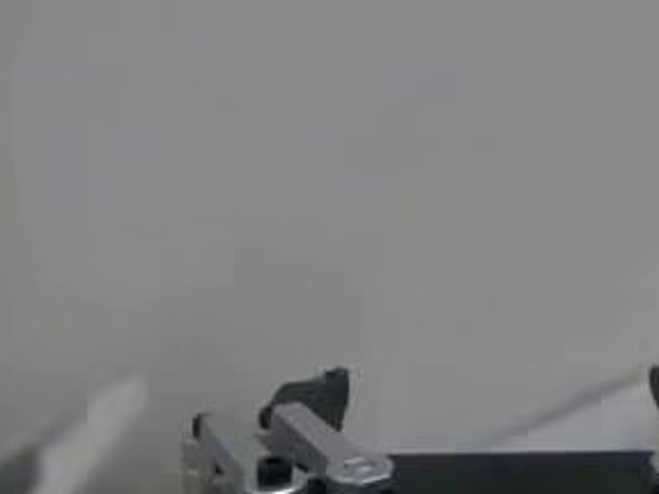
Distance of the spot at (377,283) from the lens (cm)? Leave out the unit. 66.1
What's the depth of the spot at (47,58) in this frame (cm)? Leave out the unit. 66.4
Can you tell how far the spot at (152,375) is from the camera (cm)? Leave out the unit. 72.4
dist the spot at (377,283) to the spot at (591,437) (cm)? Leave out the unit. 22.0
